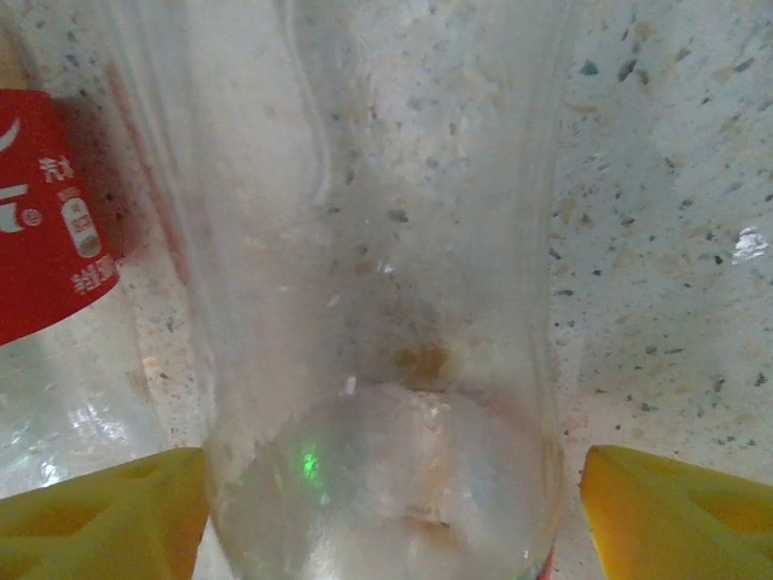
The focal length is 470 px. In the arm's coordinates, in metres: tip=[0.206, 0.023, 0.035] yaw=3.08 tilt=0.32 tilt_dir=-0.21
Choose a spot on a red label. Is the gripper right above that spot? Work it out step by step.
Red label: at (57, 266)
Going straight down, the gripper lands at: (425, 401)
Gap right in the picture ~ -0.073 m
Gap up in the picture ~ 0.037 m
Picture right, in the arm's axes = (cos(yaw), sin(yaw)) = (cos(3.08), sin(3.08)) = (-0.998, 0.062)
Picture up, in the arm's axes = (-sin(yaw), cos(yaw)) = (-0.062, -0.998)
Move = gap right * picture right + gap up * picture up = -0.073 * (-0.998, 0.062) + 0.037 * (-0.062, -0.998) = (0.071, -0.041) m
New position = tip + move = (0.206, 0.023) + (0.071, -0.041) = (0.277, -0.018) m
Length of the move = sqrt(0.071**2 + (-0.041)**2) = 0.082 m
Lined up (within 0.02 m)? 0.082 >= 0.02, so no
